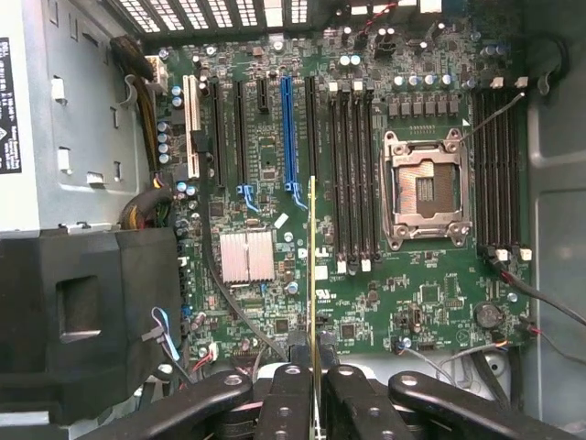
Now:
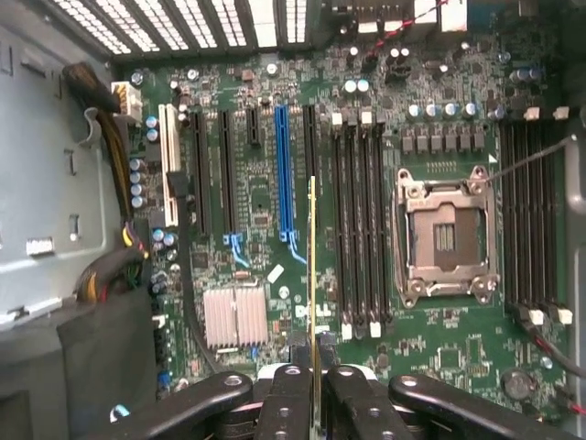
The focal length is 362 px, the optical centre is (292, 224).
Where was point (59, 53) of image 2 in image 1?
[107, 28]
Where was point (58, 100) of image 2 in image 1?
[106, 66]
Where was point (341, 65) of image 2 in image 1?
[337, 43]
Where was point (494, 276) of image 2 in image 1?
[468, 222]
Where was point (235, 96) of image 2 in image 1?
[247, 69]
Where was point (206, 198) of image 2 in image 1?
[222, 156]
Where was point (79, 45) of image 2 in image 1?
[119, 23]
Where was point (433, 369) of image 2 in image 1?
[416, 303]
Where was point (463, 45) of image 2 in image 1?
[440, 25]
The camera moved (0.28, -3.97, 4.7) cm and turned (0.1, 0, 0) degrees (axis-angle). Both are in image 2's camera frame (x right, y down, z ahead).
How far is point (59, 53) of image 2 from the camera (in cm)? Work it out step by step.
Same point in image 1: (107, 28)
Lens distortion: small
With the camera's turn undone = (107, 28) rotated by (-0.1, 0, 0) degrees = (107, 29)
Shift in x = 107 - 59 = 48 px
Pixels from centre = 107 - 292 = -185 px
Depth = (focal length * move right - pixels from centre * move ahead) / shift = (362 * 0.28 - (-185) * 4.7) / 48 = (101.36 - (-869.5)) / 48 = 970.86 / 48 = 20.2 cm
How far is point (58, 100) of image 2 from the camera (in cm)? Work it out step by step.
Same point in image 1: (106, 66)
Lens distortion: small
With the camera's turn undone = (106, 66) rotated by (-0.1, 0, 0) degrees = (106, 67)
Shift in x = 106 - 58 = 48 px
Pixels from centre = 106 - 292 = -186 px
Depth = (focal length * move right - pixels from centre * move ahead) / shift = (362 * 0.28 - (-186) * 4.7) / 48 = (101.36 - (-874.2)) / 48 = 975.56 / 48 = 20.3 cm
